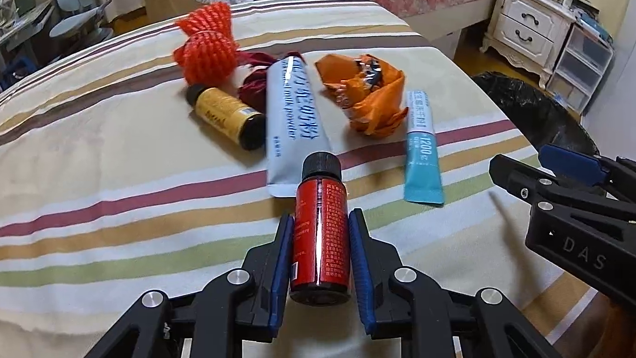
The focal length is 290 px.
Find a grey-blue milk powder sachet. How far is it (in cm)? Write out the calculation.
Position in the image: (293, 118)
Edge pixels: (266, 126), (322, 126)
Span in the image = 322 - 266 = 56 px
True span ≈ 3.2 cm
Distance from the camera = focal length · true span / span in the image = 290 · 3.2 / 56 = 16.6 cm
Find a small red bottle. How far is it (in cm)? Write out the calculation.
Position in the image: (320, 235)
Edge pixels: (293, 227), (348, 230)
Span in the image = √((348 - 293)² + (230 - 227)²) = 55 px
True span ≈ 2.1 cm
Distance from the camera = focal length · true span / span in the image = 290 · 2.1 / 55 = 11.1 cm
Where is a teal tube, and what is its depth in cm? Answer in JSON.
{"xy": [423, 160], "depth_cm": 16.0}
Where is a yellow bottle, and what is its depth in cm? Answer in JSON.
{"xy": [226, 118], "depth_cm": 16.2}
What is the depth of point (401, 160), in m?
0.167
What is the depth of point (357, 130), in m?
0.171
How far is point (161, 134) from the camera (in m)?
0.177
